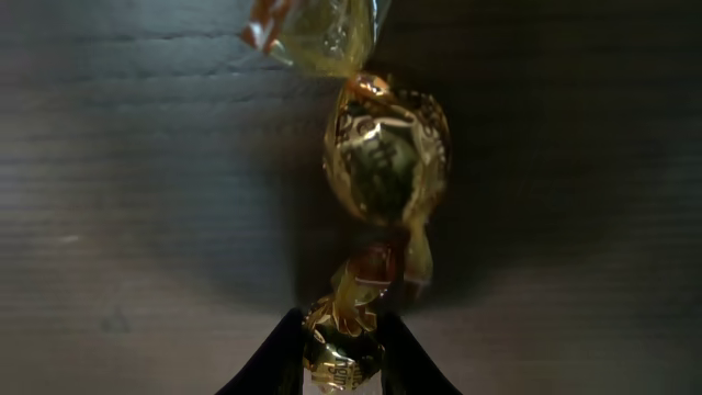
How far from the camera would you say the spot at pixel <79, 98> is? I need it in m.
Approx. 0.07 meters

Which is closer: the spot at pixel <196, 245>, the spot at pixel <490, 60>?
The spot at pixel <490, 60>

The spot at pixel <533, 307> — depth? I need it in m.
Approx. 0.10 meters

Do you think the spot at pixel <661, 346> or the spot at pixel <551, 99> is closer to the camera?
The spot at pixel <551, 99>

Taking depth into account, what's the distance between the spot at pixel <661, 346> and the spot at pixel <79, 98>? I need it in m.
Approx. 0.17 meters

